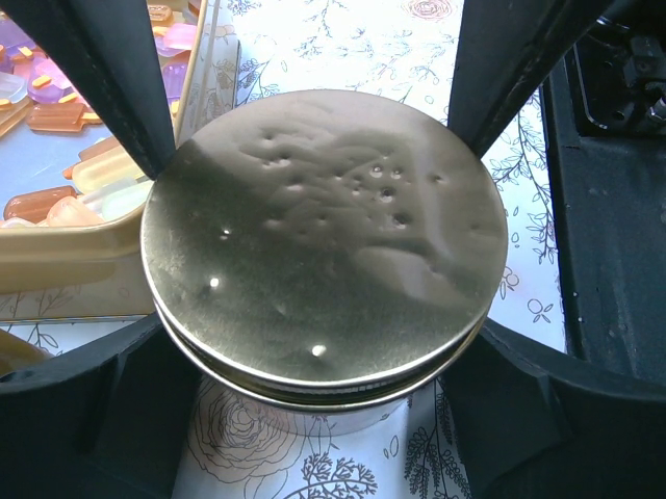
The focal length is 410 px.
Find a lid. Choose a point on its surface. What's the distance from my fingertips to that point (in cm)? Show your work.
Where the fingertips would meet: pixel (321, 302), depth ≈ 14.9 cm
Lid: pixel (325, 229), depth ≈ 8.7 cm
Forward = object depth − fingertip depth = 8.7 − 14.9 = -6.2 cm
Right of the fingertips ≈ 0.1 cm
Down from the fingertips ≈ -2.3 cm
Distance = √(forward² + right² + down²) = √((-6.2)² + 0.1² + (-2.3)²) = 6.6 cm
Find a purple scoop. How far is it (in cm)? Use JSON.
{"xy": [174, 72], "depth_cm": 20.0}
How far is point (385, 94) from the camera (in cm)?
21.4
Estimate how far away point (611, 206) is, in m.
0.18
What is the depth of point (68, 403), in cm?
6.8
